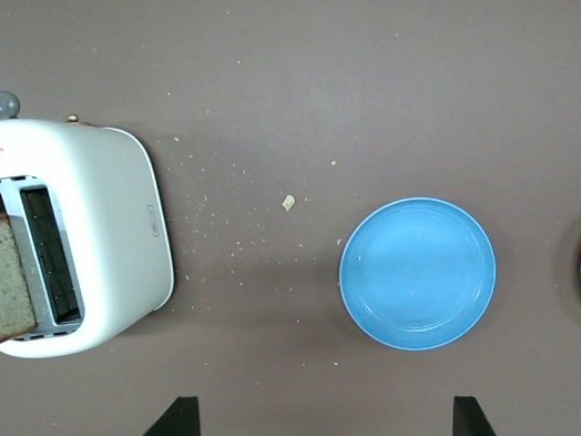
Query: Suppose I mirror this picture across its vertical axis. Would the toaster then appear on the right or left?
Result: right
Query: Would it be wrong to say the toaster is in the right half of the picture?
Result: yes
Query: Should the camera pan right to bring the blue plate @ x=416, y=269 to the centre of the shot?
Result: yes
